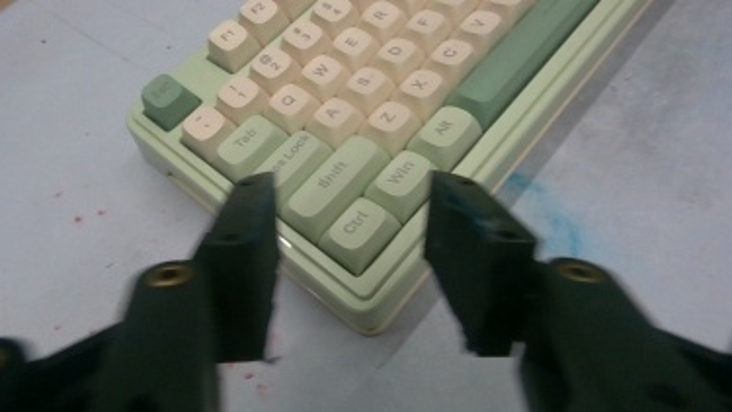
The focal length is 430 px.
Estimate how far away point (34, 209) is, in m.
0.211
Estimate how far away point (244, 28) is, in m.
0.185
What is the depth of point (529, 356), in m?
0.075
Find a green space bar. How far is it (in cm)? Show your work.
Location: (510, 67)
Edge pixels: (506, 37), (540, 67)
Size in the image = sqrt((540 - 506)^2 + (67 - 37)^2) = 45 px
Physical size: about 1.7 cm
Depth = focal length * physical size / size in the image = 430 * 1.7 / 45 = 16.2 cm
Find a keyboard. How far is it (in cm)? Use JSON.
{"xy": [348, 94], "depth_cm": 16.2}
